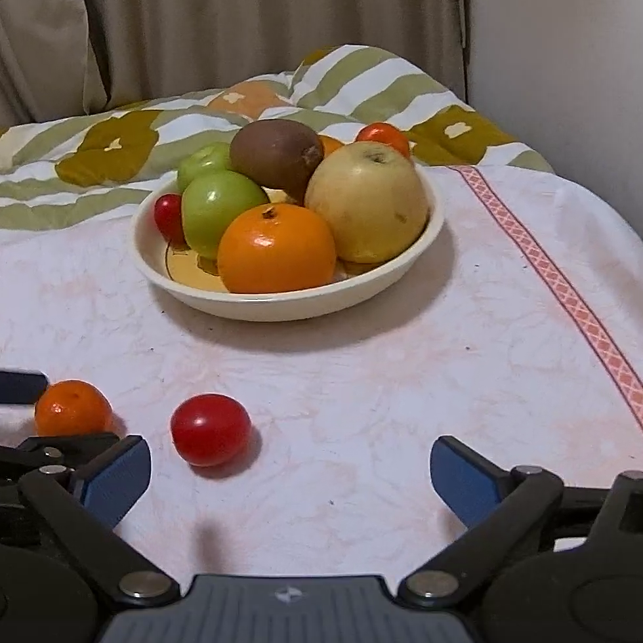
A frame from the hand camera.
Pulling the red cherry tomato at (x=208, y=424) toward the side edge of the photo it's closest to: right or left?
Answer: left
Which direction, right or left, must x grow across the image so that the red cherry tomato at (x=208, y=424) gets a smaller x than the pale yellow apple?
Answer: right
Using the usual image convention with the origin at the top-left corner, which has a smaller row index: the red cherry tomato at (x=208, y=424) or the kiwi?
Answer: the kiwi
